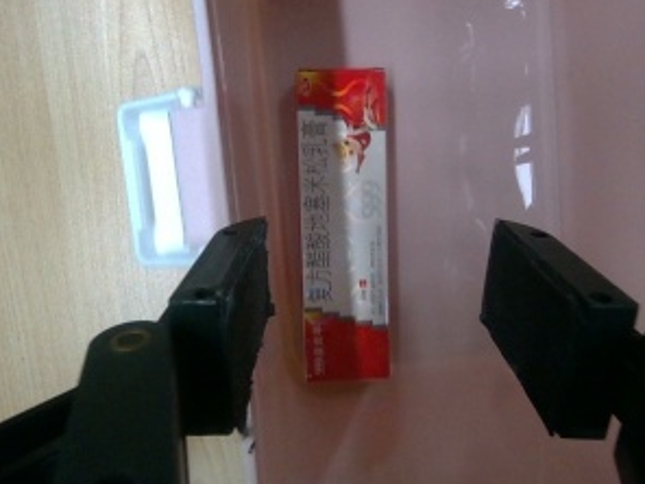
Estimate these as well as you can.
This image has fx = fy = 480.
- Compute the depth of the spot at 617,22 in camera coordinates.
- ~22.8 centimeters
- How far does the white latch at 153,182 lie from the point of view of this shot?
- ~13.0 centimeters
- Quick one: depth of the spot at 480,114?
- ~23.3 centimeters
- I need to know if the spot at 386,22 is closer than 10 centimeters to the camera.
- no
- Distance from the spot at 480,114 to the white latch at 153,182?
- ~16.9 centimeters
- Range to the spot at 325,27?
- ~22.7 centimeters
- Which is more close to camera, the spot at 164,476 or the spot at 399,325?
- the spot at 164,476
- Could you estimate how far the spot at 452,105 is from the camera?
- ~23.2 centimeters
